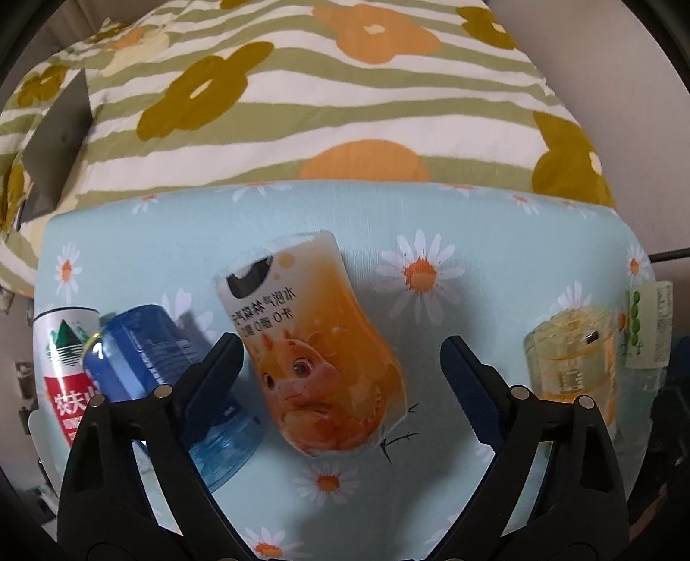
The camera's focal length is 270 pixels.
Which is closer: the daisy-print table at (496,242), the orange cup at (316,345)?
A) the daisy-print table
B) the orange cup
B)
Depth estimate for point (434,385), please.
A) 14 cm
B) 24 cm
A)
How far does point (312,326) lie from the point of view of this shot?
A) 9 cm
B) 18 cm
A)
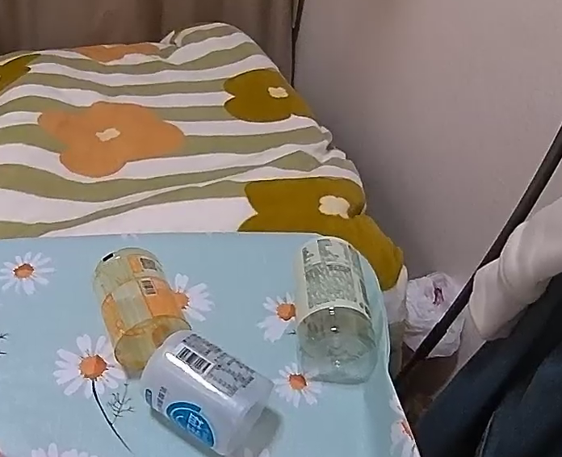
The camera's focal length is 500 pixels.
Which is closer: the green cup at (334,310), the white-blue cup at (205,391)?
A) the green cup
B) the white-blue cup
B)
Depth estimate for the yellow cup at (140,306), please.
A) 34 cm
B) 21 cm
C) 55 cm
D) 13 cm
A)
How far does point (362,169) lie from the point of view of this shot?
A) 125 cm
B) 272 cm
A)
